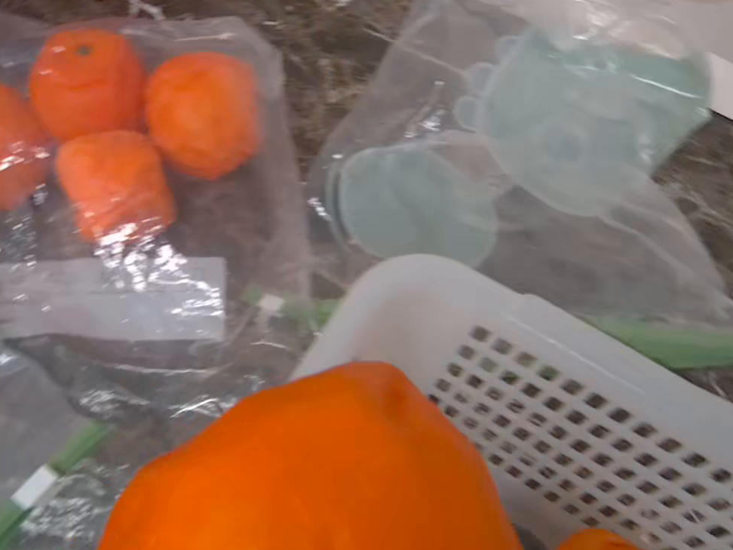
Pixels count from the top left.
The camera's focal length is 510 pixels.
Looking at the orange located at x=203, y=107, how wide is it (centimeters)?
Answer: around 6.7 cm
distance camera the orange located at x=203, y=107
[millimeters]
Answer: around 303 mm
